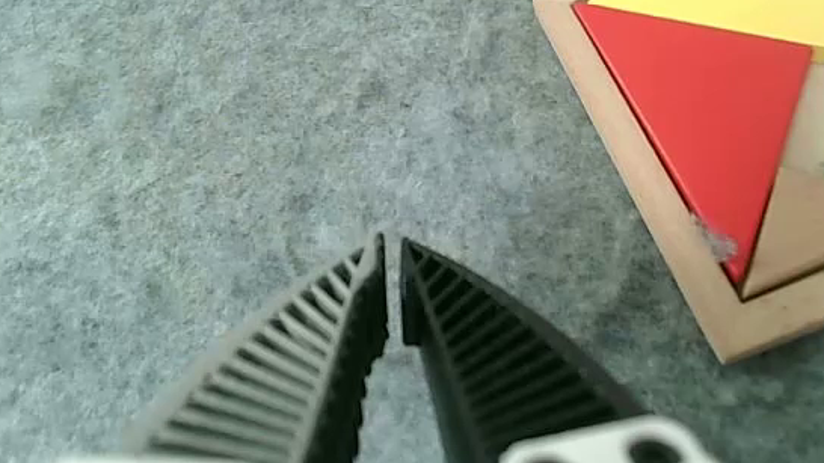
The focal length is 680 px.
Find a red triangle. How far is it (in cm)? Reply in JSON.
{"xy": [713, 92], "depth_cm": 18.2}
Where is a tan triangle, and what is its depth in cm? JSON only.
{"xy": [820, 219], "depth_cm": 16.0}
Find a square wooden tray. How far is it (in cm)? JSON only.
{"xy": [740, 329], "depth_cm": 15.5}
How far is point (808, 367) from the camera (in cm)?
15.4
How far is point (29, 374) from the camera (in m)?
0.22
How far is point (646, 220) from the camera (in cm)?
17.4
